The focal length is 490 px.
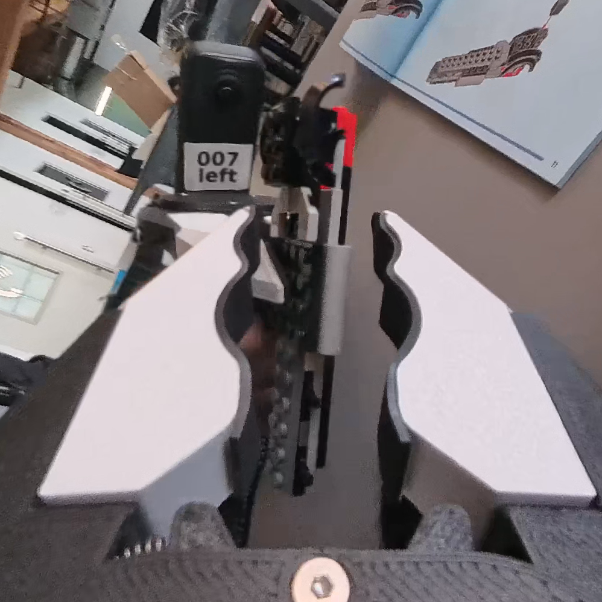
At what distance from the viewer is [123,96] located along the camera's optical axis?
253.1cm

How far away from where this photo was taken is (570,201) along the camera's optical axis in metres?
0.151

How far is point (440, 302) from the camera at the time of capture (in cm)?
9.6

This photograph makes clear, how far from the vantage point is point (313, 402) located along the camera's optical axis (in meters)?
0.154

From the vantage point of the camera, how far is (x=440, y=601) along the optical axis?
0.052 meters

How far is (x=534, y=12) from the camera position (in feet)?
0.655

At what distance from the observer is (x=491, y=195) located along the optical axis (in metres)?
0.186

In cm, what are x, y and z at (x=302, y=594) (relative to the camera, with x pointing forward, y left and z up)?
(5.5, -0.1, -3.0)

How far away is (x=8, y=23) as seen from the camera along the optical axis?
4885mm

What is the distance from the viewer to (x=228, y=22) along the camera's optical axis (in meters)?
1.569

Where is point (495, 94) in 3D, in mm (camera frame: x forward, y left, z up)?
(204, -87, 93)
